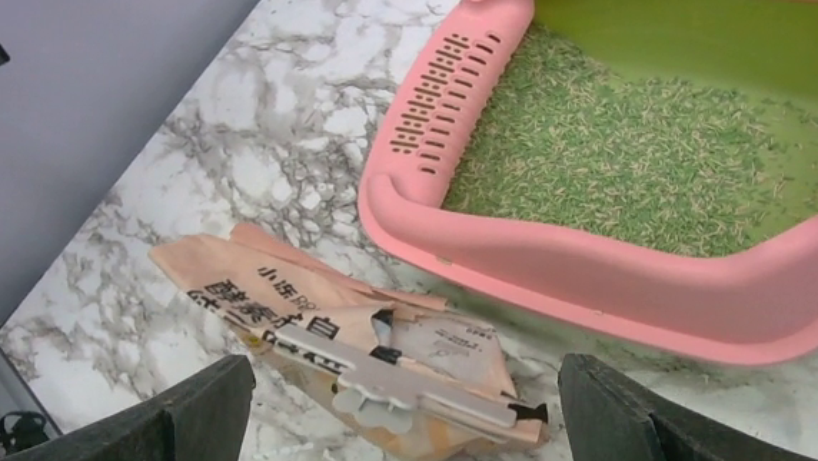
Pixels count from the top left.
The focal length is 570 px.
sideways offset of the pink litter box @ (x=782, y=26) from fingertips: Right: 27cm.
the pink litter box offset from the gripper tips along pointing direction: 33cm.
